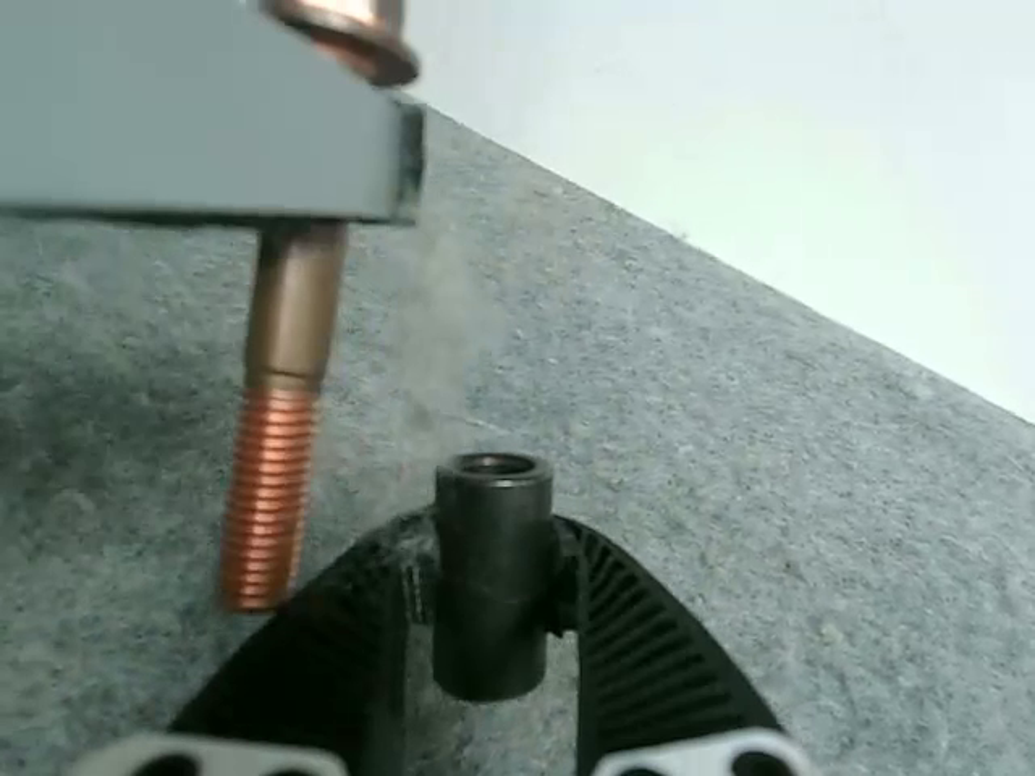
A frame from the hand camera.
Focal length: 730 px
From the image, estimate how long the black sleeve really is. Use inches. Number only. 1.5
What width must the gripper clear to close on the black sleeve, in inches? Number only. 0.7
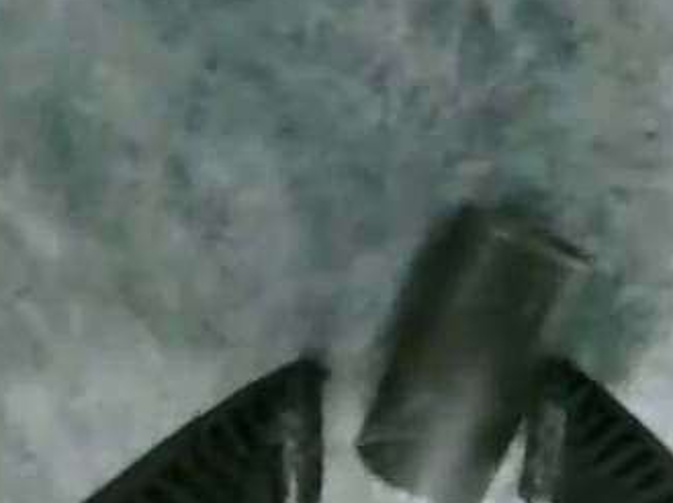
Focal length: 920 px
From the image, estimate how long the sleeve really is. Use inches. Number only. 1.5
What width must the gripper clear to close on the sleeve, in inches? Number only. 0.8
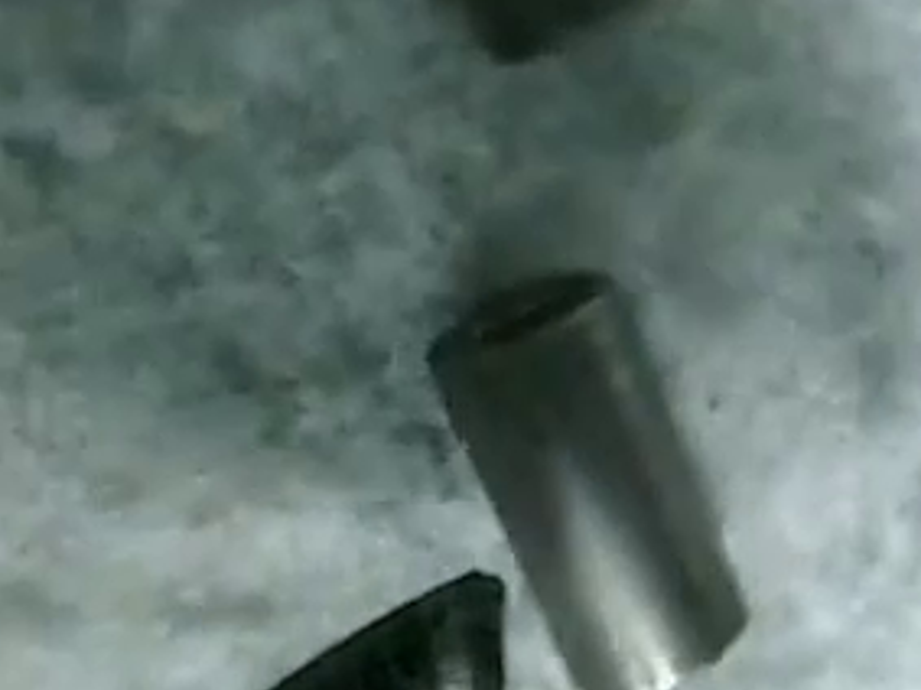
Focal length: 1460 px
From the image, estimate how long the single sleeve really is. Use inches. Number only. 1.5
What width must the gripper clear to close on the single sleeve, in inches? Number only. 0.7
